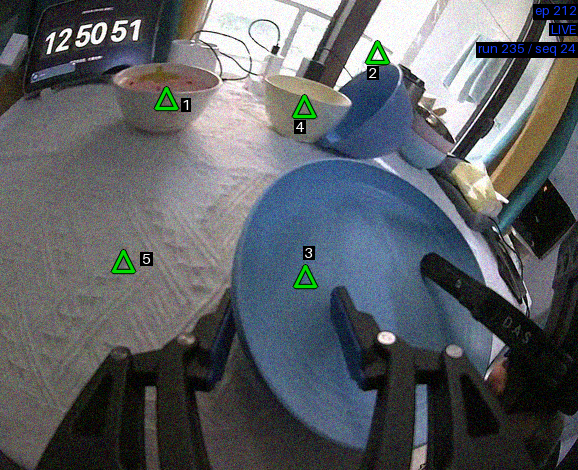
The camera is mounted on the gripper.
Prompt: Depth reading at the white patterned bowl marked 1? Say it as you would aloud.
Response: sixteen centimetres

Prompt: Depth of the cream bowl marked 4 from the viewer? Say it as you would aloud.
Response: twenty-four centimetres

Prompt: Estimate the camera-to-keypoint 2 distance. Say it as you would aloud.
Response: one hundred sixty-eight centimetres

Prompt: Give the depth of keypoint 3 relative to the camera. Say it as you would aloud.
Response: thirteen centimetres

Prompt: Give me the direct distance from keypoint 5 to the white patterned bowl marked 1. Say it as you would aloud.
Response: fourteen centimetres

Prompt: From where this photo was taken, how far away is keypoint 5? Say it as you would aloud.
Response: twelve centimetres

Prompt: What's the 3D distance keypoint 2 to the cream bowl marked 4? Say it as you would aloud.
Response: two hundred thirty-four centimetres

